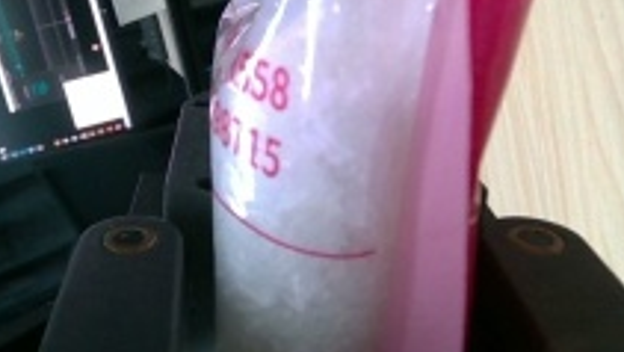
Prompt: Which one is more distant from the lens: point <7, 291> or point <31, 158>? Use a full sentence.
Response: Looking at point <7, 291> and point <31, 158>, the one further back is point <7, 291>.

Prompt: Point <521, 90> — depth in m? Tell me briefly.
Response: The scene depth at point <521, 90> is 0.386 m.

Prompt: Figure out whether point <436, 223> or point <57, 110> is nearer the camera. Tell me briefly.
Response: Depth-wise, of point <57, 110> and point <436, 223>, the nearer is point <436, 223>.

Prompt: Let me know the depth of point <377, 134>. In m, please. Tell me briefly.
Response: The scene depth at point <377, 134> is 0.067 m.

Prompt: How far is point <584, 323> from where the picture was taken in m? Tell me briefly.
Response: From the lens, point <584, 323> is about 0.065 m away.

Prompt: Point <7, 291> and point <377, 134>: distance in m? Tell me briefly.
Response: The estimated distance from point <377, 134> to point <7, 291> is 2.508 m.

